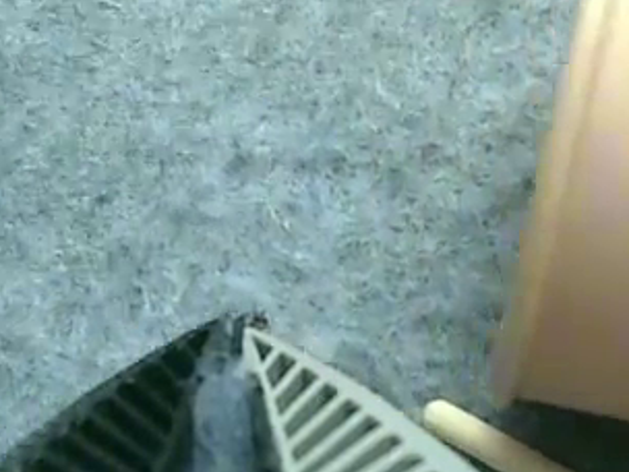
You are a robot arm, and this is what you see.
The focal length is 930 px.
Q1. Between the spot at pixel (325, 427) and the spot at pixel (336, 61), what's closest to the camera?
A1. the spot at pixel (325, 427)

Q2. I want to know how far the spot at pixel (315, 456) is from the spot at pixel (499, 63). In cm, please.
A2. 9.0cm

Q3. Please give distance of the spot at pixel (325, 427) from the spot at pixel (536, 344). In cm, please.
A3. 2.6cm

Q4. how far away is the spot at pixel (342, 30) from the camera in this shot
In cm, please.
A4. 17.3cm

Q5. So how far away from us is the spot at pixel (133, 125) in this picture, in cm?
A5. 17.6cm

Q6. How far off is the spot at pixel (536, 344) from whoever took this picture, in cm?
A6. 10.1cm

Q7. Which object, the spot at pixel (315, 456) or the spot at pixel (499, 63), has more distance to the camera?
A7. the spot at pixel (499, 63)

